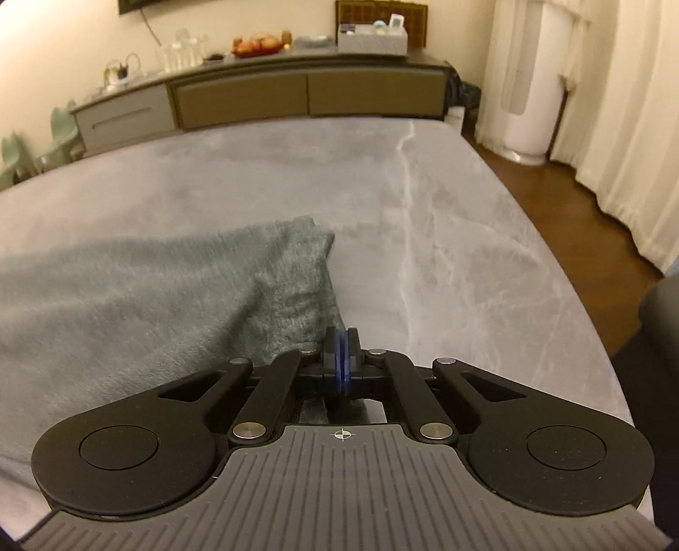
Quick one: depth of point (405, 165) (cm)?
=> Maybe 31.7cm.
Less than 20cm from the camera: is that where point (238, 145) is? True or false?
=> False
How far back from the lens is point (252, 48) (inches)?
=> 39.6in, roughly.
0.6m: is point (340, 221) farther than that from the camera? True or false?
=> False
